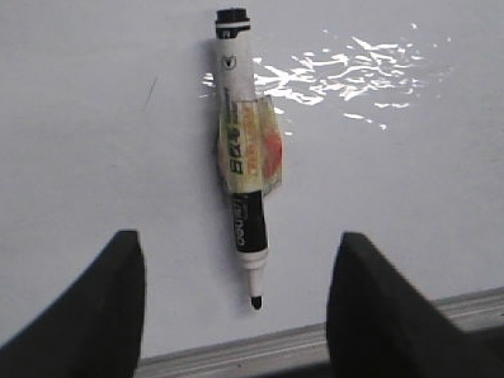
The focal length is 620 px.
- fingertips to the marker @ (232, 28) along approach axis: 14.8 centimeters.
